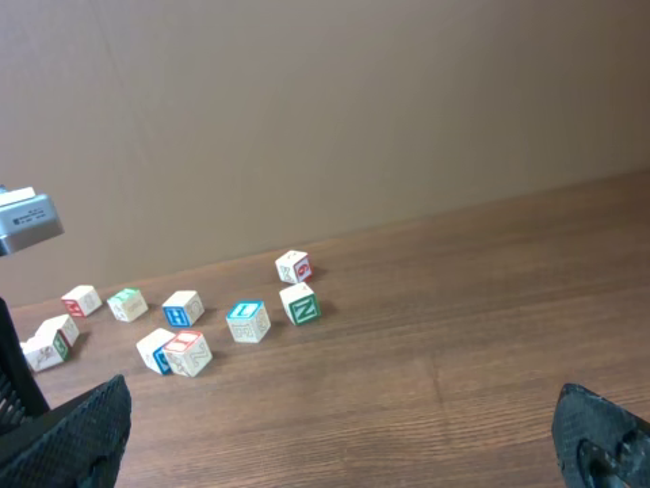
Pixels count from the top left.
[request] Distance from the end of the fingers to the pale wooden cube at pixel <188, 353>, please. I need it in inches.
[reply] 14.0in.
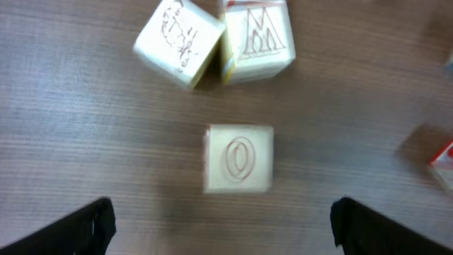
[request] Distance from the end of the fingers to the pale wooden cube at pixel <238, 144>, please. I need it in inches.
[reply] 1.2in.
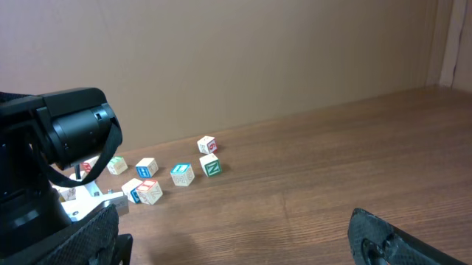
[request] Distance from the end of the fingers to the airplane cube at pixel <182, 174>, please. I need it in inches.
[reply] 14.0in.
